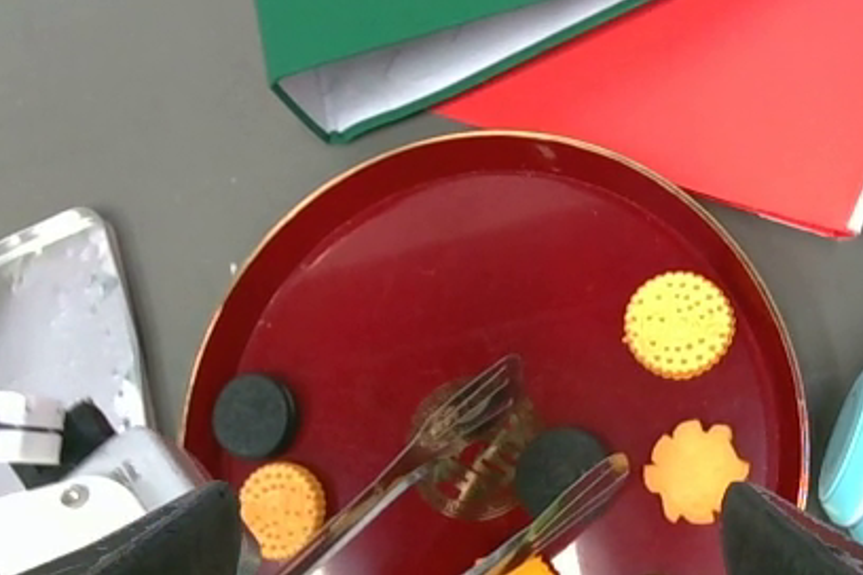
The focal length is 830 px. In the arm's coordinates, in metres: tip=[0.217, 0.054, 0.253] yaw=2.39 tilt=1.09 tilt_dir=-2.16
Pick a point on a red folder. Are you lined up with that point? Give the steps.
Red folder: at (764, 83)
Spot straight below the gripper: (633, 530)
Offset right in the image ≈ 0.066 m
Offset up in the image ≈ 0.194 m
Image right, in the arm's axes = (cos(yaw), sin(yaw)) = (cos(2.39), sin(2.39)) = (-0.731, 0.683)
Image up, in the arm's axes = (-sin(yaw), cos(yaw)) = (-0.683, -0.731)
Move = offset right · image right + offset up · image up = 0.066 · (-0.731, 0.683) + 0.194 · (-0.683, -0.731) = (-0.181, -0.097) m
New position = tip + move = (0.217, 0.054) + (-0.181, -0.097) = (0.036, -0.043) m
Distance to move = √((-0.181)² + (-0.097)²) = 0.205 m
Lined up (within 0.02 m)? 0.205 ≥ 0.02, so no
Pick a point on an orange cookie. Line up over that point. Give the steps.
Orange cookie: at (694, 466)
Spot straight below the gripper: (633, 530)
Offset right in the image ≈ 0.029 m
Offset up in the image ≈ 0.027 m
Image right, in the arm's axes = (cos(yaw), sin(yaw)) = (cos(2.39), sin(2.39)) = (-0.731, 0.683)
Image up, in the arm's axes = (-sin(yaw), cos(yaw)) = (-0.683, -0.731)
Move = offset right · image right + offset up · image up = 0.029 · (-0.731, 0.683) + 0.027 · (-0.683, -0.731) = (-0.040, 0.000) m
New position = tip + move = (0.217, 0.054) + (-0.040, 0.000) = (0.177, 0.054) m
Distance to move = √((-0.040)² + 0.000²) = 0.040 m
Lined up before moving (within 0.02 m)? 0.040 ≥ 0.02, so no
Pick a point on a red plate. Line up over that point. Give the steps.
Red plate: at (468, 248)
Spot straight below the gripper: (633, 530)
Offset right in the image ≈ -0.078 m
Offset up in the image ≈ 0.139 m
Image right, in the arm's axes = (cos(yaw), sin(yaw)) = (cos(2.39), sin(2.39)) = (-0.731, 0.683)
Image up, in the arm's axes = (-sin(yaw), cos(yaw)) = (-0.683, -0.731)
Move = offset right · image right + offset up · image up = -0.078 · (-0.731, 0.683) + 0.139 · (-0.683, -0.731) = (-0.038, -0.155) m
New position = tip + move = (0.217, 0.054) + (-0.038, -0.155) = (0.179, -0.101) m
Distance to move = √((-0.038)² + (-0.155)²) = 0.160 m
Lined up before moving (within 0.02 m)? 0.160 ≥ 0.02, so no
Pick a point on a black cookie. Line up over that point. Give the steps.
Black cookie: at (256, 411)
Spot straight below the gripper: (633, 530)
Offset right in the image ≈ -0.186 m
Offset up in the image ≈ 0.059 m
Image right, in the arm's axes = (cos(yaw), sin(yaw)) = (cos(2.39), sin(2.39)) = (-0.731, 0.683)
Image up, in the arm's axes = (-sin(yaw), cos(yaw)) = (-0.683, -0.731)
Move = offset right · image right + offset up · image up = -0.186 · (-0.731, 0.683) + 0.059 · (-0.683, -0.731) = (0.096, -0.170) m
New position = tip + move = (0.217, 0.054) + (0.096, -0.170) = (0.313, -0.116) m
Distance to move = √(0.096² + (-0.170)²) = 0.195 m
Lined up before moving (within 0.02 m)? 0.195 ≥ 0.02, so no
